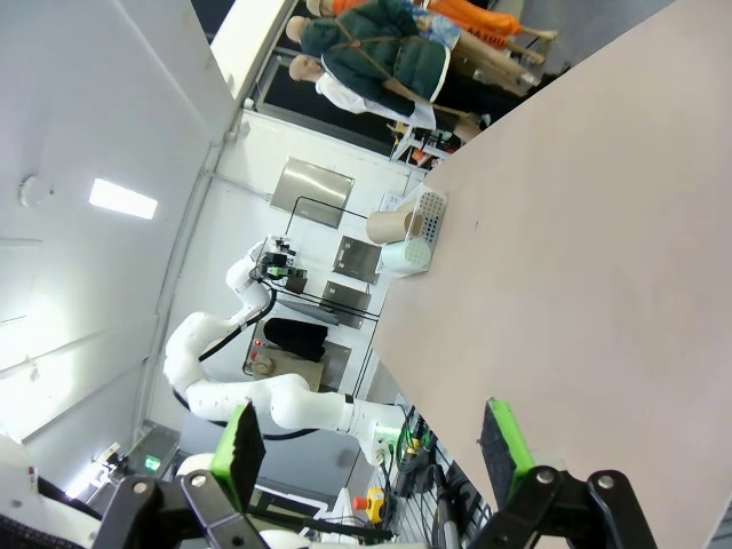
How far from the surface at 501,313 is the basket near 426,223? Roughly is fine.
I get 42 cm.
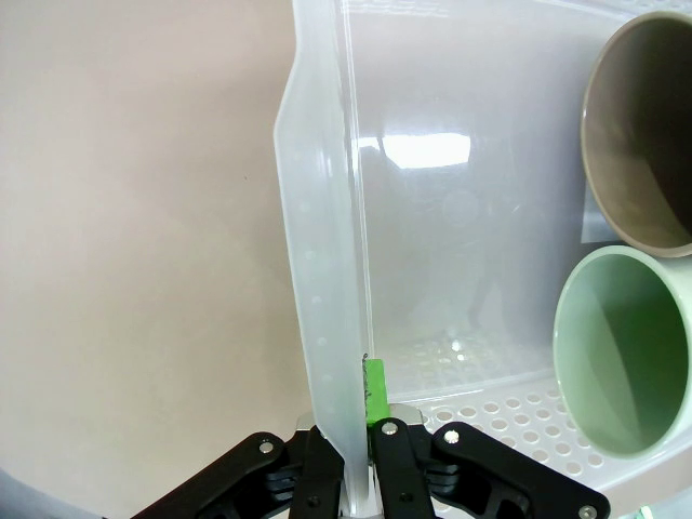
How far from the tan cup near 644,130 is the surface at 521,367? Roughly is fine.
I get 15 cm.
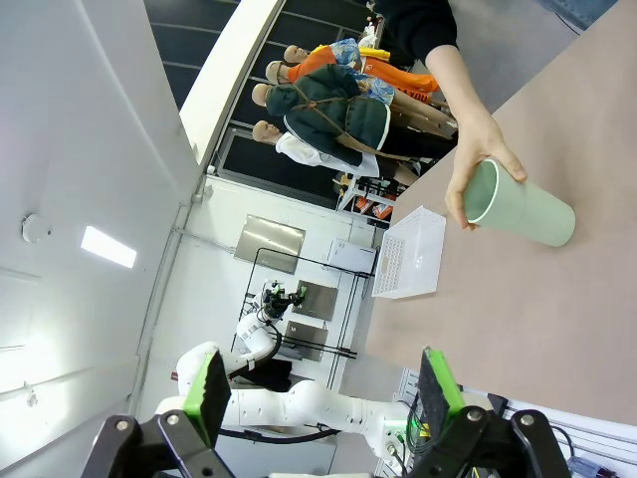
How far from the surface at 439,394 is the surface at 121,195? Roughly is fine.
I get 278 cm.
